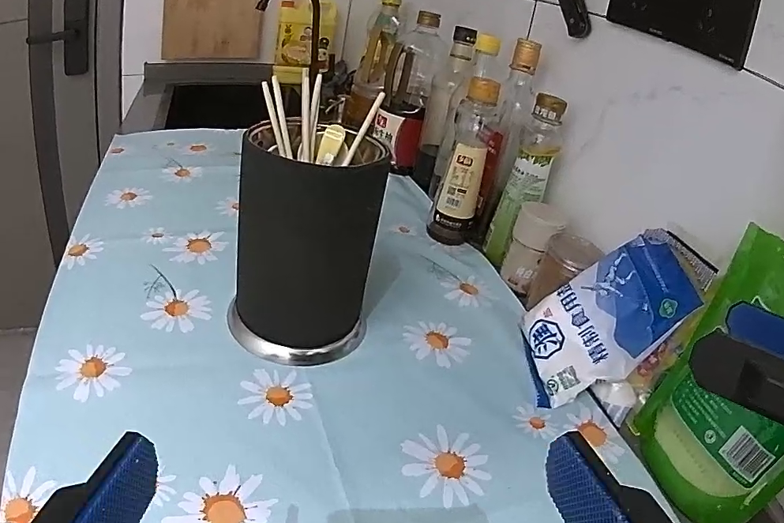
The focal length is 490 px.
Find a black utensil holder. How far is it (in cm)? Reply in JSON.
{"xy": [310, 241], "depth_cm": 32.5}
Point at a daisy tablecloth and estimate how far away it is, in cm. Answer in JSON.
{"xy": [321, 445], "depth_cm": 32.1}
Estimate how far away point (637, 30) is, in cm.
36.5
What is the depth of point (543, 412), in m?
0.374
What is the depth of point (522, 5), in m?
0.522
